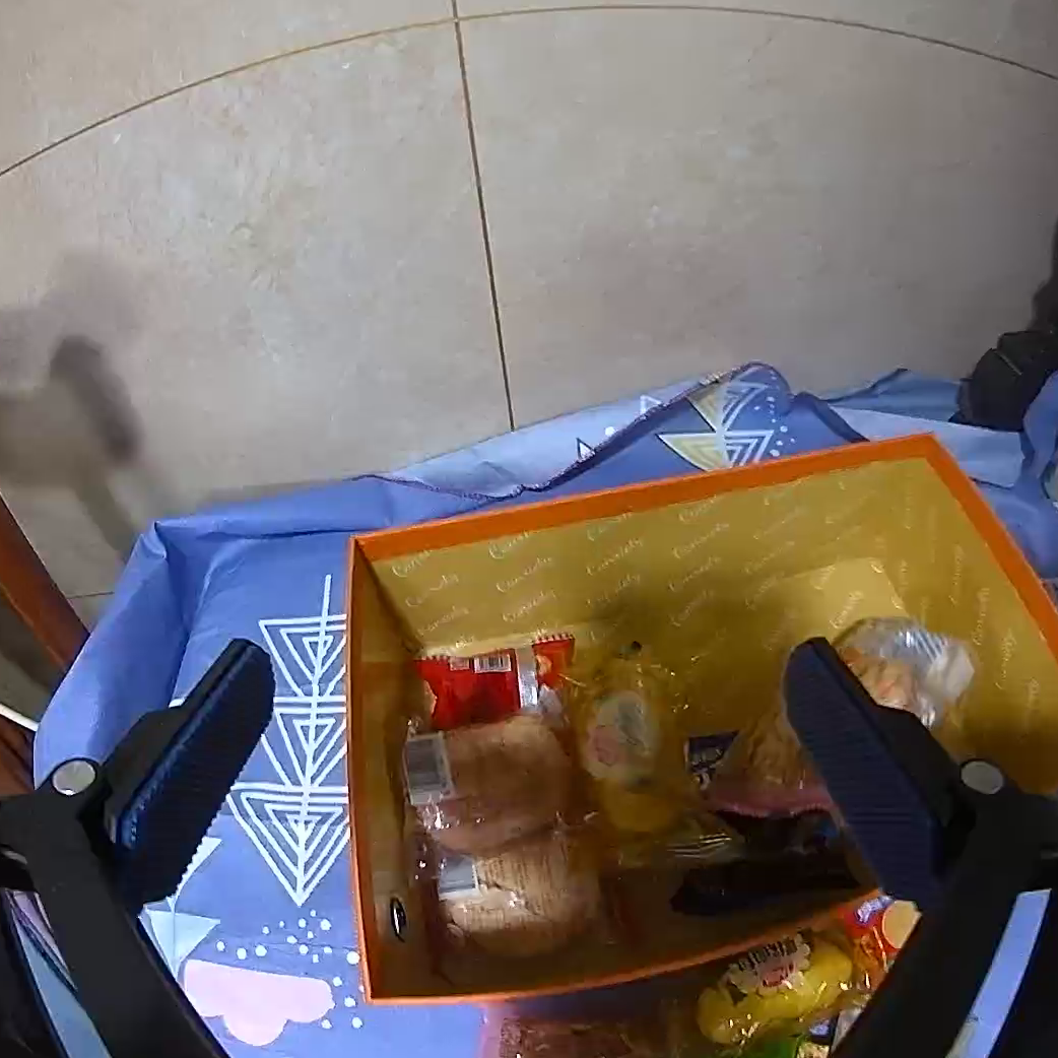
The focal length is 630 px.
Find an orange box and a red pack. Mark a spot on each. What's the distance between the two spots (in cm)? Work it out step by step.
Orange box: at (715, 571), depth ≈ 36.5 cm
Red pack: at (494, 684), depth ≈ 32.5 cm
Difference across the image ≈ 14.3 cm
Depth difference = 36.5 − 32.5 = 4.0 cm
Distance = √(difference across the image² + depth difference²) = √(14.3² + 4.0²) = 14.8 cm
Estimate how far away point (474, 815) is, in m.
0.24
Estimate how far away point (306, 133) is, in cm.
28.8
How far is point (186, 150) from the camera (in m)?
0.28
